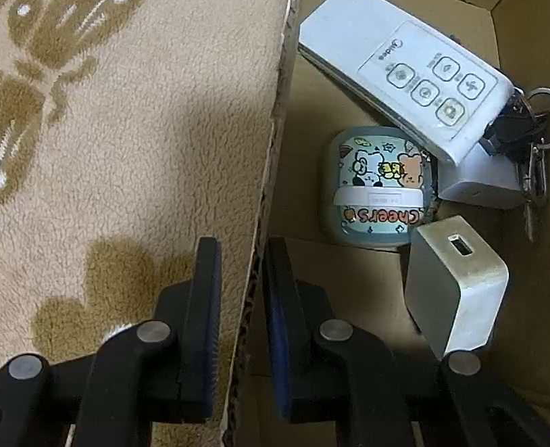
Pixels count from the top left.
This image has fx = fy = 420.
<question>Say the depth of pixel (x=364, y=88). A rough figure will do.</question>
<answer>18cm, roughly.</answer>
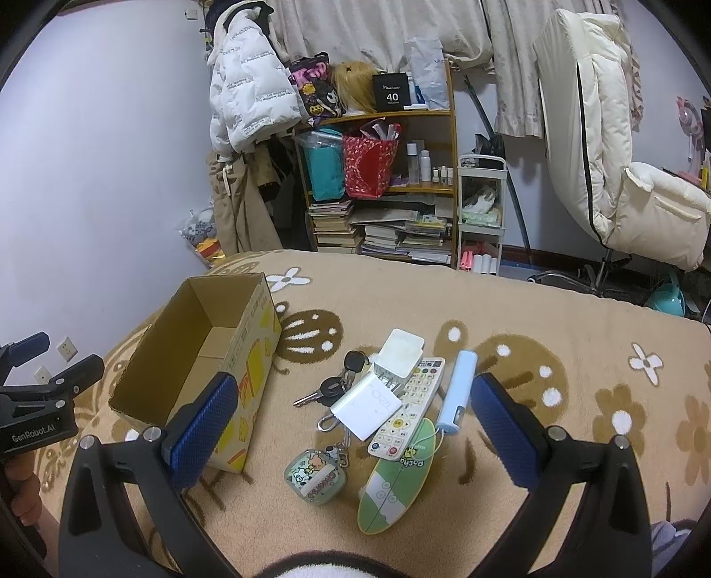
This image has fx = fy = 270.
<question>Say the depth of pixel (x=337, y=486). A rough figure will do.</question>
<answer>22cm, roughly.</answer>
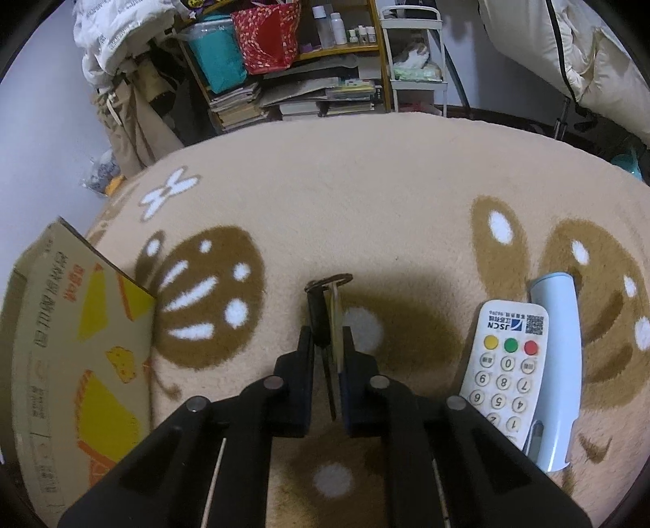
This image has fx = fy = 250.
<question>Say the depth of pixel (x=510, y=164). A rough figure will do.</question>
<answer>17cm, roughly.</answer>
